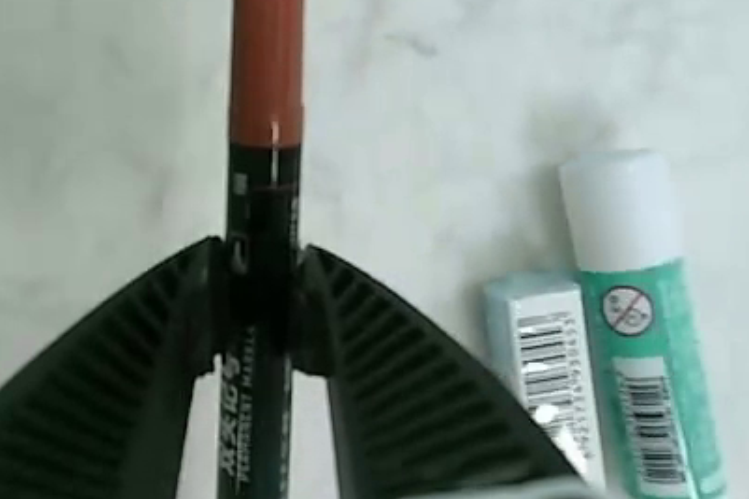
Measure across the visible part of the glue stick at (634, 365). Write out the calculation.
True size ≈ 2.1 cm
Endpoints: (597, 372), (698, 354)
Size in the image = √((698 − 597)² + (372 − 354)²) = 103 px
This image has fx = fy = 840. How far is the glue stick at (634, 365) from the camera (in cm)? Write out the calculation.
Distance from the camera = focal length × true size ÷ size in the image = 840 × 2.1 ÷ 103 = 17.1 cm
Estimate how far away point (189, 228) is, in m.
0.179
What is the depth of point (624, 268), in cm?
17.7
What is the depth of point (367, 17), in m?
0.180
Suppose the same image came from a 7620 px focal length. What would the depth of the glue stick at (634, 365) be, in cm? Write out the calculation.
Distance from the camera = focal length × true size ÷ size in the image = 7620 × 2.1 ÷ 103 = 155.4 cm
